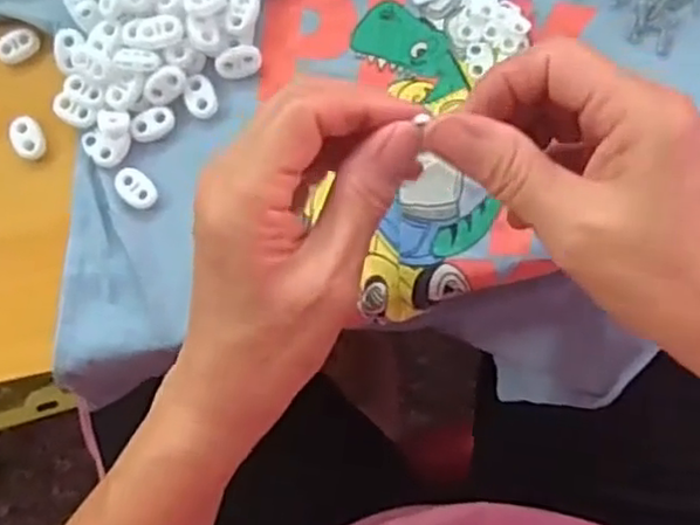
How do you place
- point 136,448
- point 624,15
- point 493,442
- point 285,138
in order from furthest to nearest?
point 493,442 > point 624,15 > point 136,448 > point 285,138

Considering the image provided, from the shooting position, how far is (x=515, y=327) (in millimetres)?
434

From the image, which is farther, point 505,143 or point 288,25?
point 288,25

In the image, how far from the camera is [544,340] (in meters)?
0.43

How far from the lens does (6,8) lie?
380 millimetres

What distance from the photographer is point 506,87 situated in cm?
26.8

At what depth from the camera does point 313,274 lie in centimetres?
26.3

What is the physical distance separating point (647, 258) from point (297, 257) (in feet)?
0.37

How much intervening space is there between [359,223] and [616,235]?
0.278ft

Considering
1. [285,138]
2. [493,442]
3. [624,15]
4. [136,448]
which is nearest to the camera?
[285,138]

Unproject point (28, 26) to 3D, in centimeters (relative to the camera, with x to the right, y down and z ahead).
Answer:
(-16.4, -12.1, 38.3)

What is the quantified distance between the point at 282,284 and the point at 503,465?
0.32 meters

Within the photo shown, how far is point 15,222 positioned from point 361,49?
7.75 inches

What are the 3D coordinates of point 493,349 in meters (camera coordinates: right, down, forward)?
(0.082, 0.049, 0.446)

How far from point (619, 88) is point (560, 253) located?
57 millimetres

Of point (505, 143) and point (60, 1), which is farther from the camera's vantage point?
point (60, 1)

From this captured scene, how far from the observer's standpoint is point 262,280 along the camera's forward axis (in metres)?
0.26

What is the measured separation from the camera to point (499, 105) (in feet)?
0.89

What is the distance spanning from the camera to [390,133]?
0.27 meters

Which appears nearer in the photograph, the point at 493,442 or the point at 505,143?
the point at 505,143

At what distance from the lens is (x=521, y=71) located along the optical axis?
0.862 ft

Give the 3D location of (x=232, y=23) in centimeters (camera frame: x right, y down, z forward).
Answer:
(-5.7, -11.6, 36.5)

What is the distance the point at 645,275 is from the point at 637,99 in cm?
5.6
